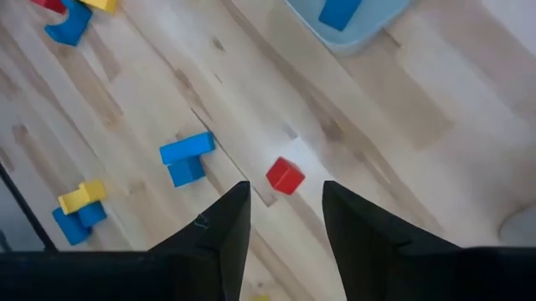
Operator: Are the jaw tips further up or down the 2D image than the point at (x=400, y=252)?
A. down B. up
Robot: B. up
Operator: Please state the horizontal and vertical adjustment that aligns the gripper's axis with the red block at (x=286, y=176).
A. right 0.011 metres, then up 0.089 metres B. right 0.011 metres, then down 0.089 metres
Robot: B. right 0.011 metres, then down 0.089 metres
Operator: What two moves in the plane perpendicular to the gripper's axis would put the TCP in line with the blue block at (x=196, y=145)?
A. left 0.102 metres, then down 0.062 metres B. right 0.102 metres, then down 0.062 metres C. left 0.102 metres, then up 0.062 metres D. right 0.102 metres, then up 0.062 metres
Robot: A. left 0.102 metres, then down 0.062 metres
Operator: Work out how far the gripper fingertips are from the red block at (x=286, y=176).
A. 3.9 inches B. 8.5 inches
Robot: B. 8.5 inches
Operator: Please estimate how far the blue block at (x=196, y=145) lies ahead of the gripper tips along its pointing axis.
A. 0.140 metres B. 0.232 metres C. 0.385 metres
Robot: B. 0.232 metres
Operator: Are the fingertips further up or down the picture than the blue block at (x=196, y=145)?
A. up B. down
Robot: B. down
